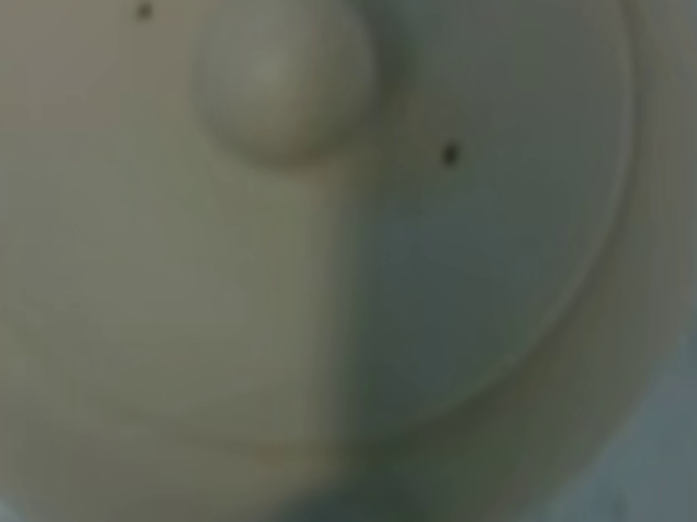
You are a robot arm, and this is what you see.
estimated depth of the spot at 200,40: 157 mm
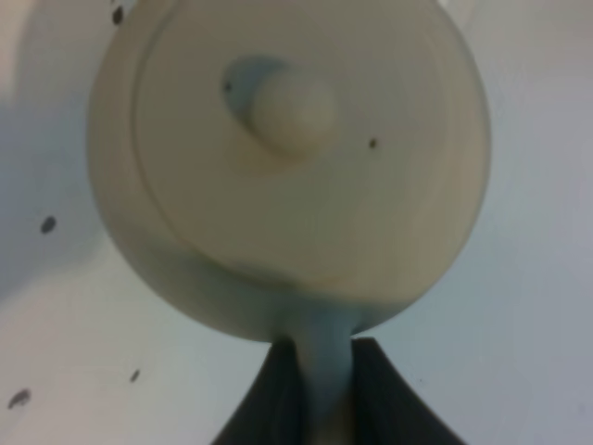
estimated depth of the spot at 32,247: 207 mm
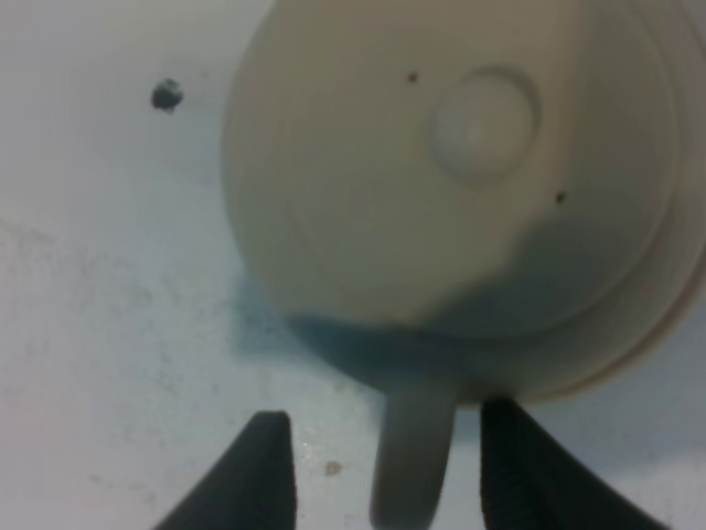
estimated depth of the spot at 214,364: 174 mm
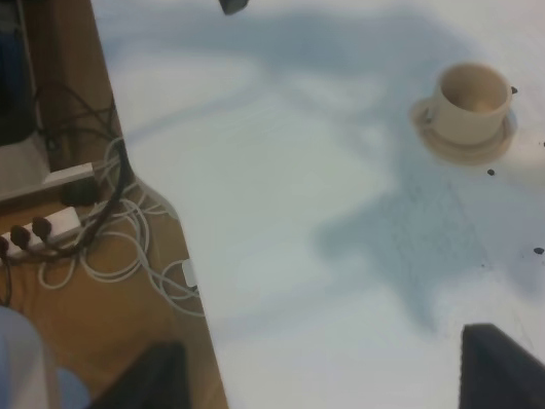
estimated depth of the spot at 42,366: 560 mm
